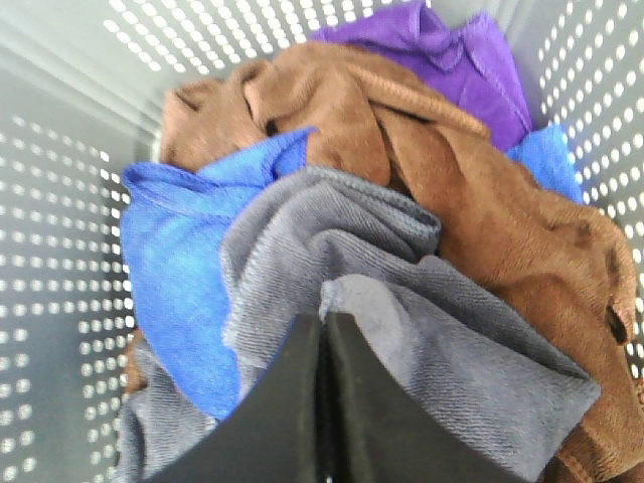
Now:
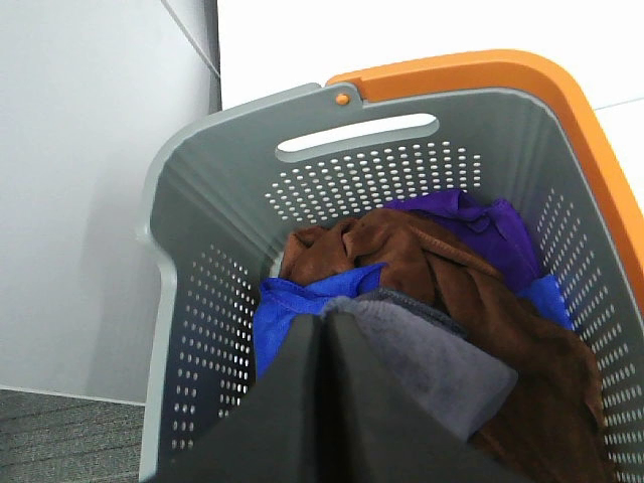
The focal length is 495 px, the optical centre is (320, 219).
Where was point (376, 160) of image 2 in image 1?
out of view
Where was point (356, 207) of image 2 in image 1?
[265, 43]
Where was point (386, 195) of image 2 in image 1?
[310, 18]
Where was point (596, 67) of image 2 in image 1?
out of view
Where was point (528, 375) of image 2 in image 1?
[535, 280]
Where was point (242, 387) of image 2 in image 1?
[123, 321]
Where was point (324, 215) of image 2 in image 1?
[218, 59]
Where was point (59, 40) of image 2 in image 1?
out of view
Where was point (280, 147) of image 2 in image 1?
out of view
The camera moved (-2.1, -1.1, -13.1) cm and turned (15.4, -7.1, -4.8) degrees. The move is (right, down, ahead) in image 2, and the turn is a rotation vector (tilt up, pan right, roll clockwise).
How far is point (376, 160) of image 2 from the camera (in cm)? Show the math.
In image 1: out of view, so can't triangulate
Depth by eye ≈ 37.5 cm
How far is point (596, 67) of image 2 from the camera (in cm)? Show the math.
In image 1: out of view, so can't triangulate
Depth by eye ≈ 47.6 cm
